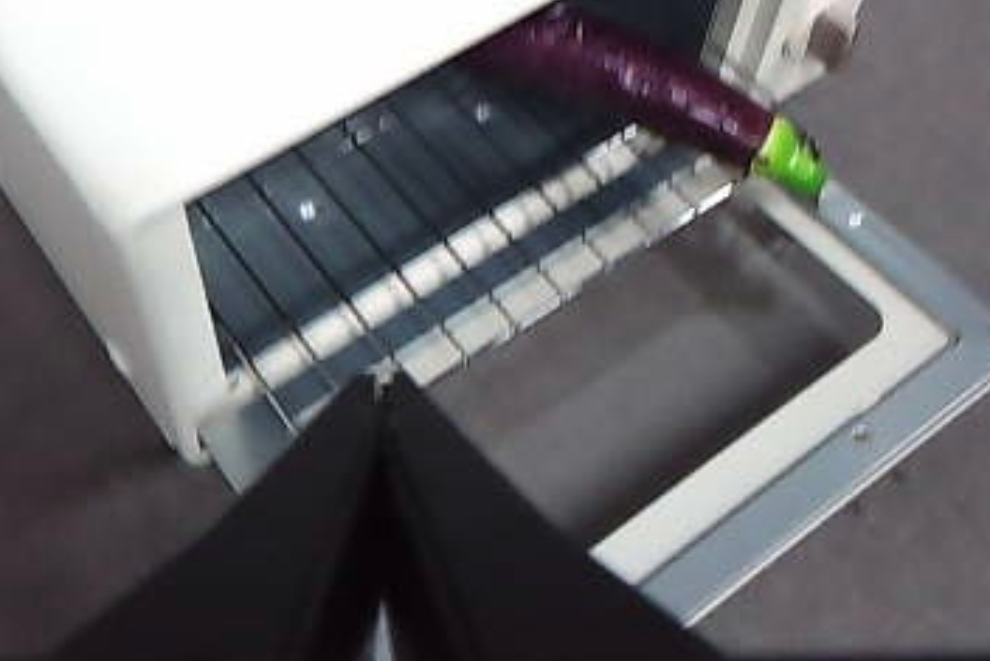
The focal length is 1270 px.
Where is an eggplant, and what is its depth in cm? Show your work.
Location: (561, 52)
Endpoints: (643, 125), (671, 54)
Size in pixels = sqrt((671 - 643)^2 + (125 - 54)^2) = 76 px
Real size ≈ 3.1 cm
Depth = focal length * real size / size in pixels = 1270 * 3.1 / 76 = 51.8 cm
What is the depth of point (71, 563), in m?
0.512
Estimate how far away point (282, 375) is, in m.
0.512
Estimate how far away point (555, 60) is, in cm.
52.3
